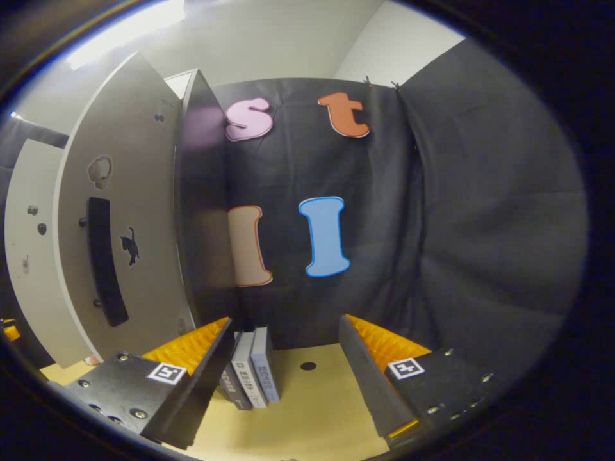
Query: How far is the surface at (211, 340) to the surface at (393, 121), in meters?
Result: 1.012 m.
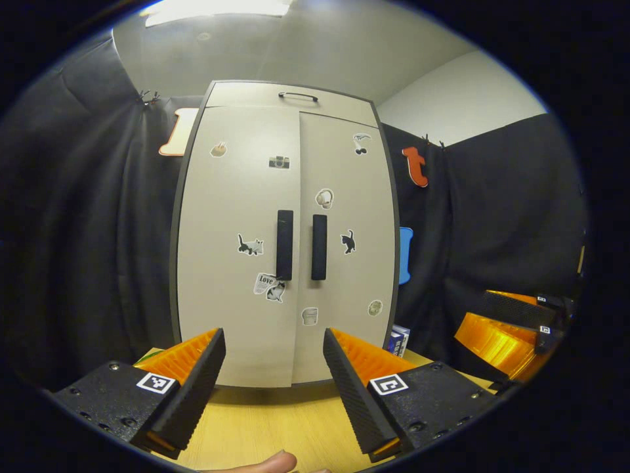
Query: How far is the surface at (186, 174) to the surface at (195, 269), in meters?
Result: 0.106 m.
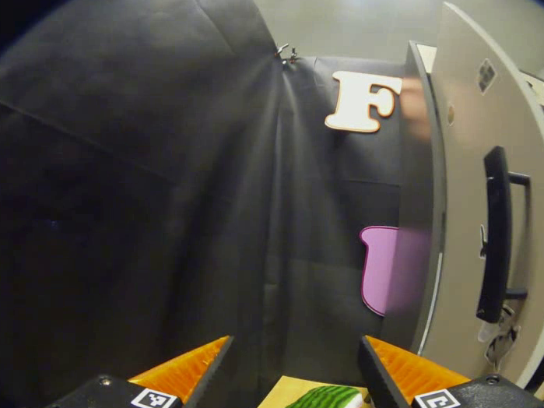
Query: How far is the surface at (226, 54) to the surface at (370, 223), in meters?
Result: 0.639 m.
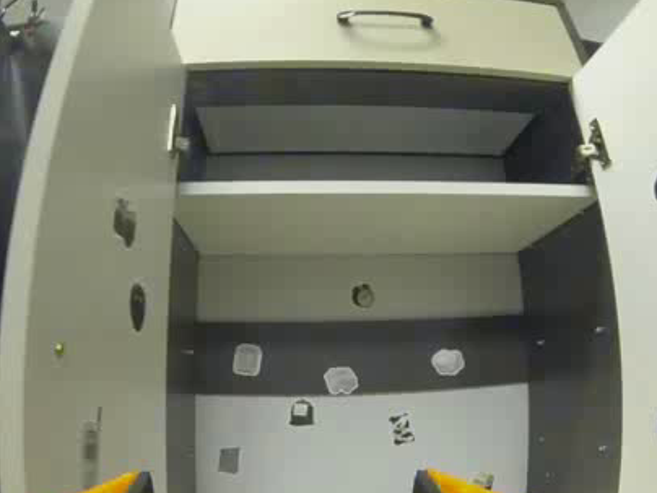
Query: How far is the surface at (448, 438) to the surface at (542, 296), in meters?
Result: 0.262 m.
